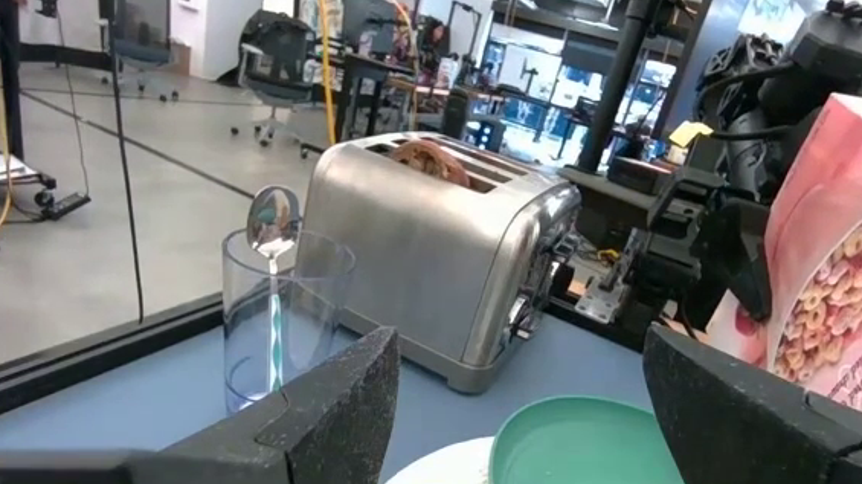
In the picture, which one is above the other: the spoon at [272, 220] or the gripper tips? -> the spoon at [272, 220]
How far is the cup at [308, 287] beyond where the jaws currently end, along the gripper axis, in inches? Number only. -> 7.8
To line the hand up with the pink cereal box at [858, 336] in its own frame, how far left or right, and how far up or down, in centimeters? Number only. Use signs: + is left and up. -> [-16.7, -5.1]
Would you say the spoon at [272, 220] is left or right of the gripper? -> left
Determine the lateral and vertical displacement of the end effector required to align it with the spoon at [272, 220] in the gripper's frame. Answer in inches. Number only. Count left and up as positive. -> [5.9, -1.1]
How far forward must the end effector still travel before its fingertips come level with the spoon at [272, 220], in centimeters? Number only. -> 23.3
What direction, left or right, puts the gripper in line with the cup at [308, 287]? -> left
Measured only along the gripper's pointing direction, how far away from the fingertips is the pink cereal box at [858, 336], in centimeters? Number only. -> 10.7
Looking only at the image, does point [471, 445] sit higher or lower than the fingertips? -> lower
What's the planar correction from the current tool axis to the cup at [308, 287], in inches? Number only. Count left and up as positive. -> [4.6, -2.5]
